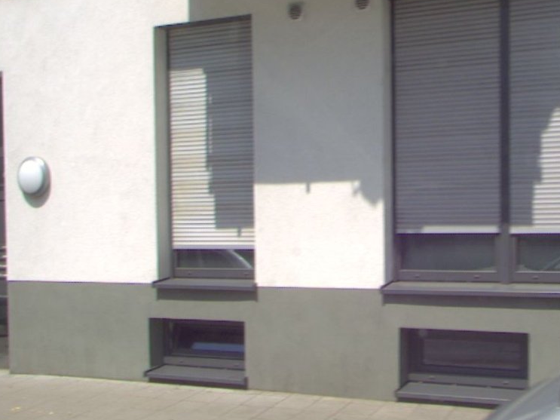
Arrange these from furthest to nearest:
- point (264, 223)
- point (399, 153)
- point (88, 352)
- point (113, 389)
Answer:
point (88, 352), point (113, 389), point (264, 223), point (399, 153)

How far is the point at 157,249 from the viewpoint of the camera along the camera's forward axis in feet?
24.0

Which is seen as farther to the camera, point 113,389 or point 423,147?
point 113,389

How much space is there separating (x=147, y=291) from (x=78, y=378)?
48.3 inches

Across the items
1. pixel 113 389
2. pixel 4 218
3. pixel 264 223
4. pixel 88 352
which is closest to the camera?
pixel 264 223

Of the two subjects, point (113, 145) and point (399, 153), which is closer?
point (399, 153)

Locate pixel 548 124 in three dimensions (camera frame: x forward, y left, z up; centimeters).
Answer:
(572, -214, 67)

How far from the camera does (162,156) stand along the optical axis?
744 cm

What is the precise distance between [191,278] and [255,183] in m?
1.15

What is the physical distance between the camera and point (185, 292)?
713 centimetres

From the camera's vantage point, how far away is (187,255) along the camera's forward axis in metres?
7.64

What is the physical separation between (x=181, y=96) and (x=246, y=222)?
1383mm

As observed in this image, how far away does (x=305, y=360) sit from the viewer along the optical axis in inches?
256

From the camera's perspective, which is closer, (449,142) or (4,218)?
(449,142)

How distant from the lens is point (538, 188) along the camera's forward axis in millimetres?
5753

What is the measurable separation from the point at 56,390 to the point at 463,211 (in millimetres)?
4251

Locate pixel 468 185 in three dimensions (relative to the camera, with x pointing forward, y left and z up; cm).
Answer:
(603, -158, 20)

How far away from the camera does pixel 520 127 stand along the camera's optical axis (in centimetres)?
583

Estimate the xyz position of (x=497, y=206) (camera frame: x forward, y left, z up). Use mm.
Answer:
(5901, -1779, 36)

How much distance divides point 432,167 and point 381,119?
0.58 m

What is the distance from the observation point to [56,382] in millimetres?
7736

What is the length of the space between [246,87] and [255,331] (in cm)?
220

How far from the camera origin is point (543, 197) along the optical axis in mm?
5723
